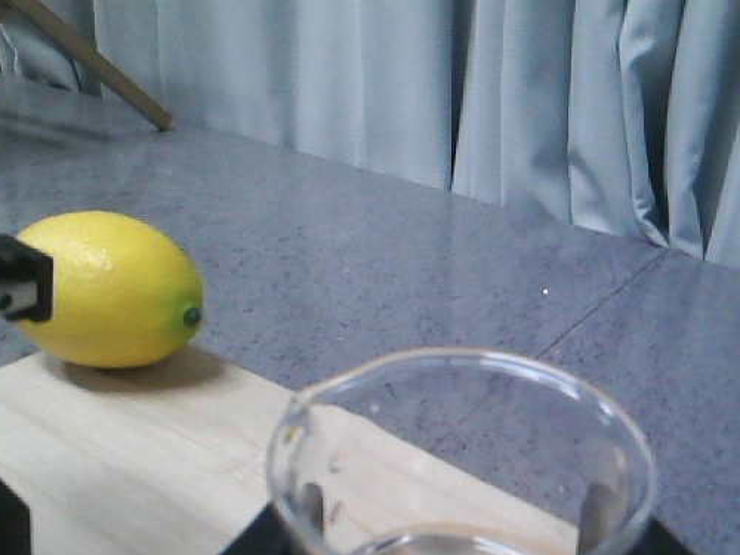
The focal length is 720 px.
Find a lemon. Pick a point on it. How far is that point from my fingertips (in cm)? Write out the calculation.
Where the fingertips would meet: at (465, 536), depth ≈ 11.7 cm
Lemon: at (128, 289), depth ≈ 28.2 cm
Ahead = object depth - fingertip depth = 28.2 - 11.7 = 16.5 cm
Right of the fingertips ≈ -12.9 cm
Down from the fingertips ≈ -5.1 cm
Total distance = √(ahead² + right² + down²) = √(16.5² + (-12.9)² + (-5.1)²) = 21.6 cm
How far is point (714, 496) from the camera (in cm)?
30.0
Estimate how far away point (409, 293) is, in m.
0.45
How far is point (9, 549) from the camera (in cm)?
12.4
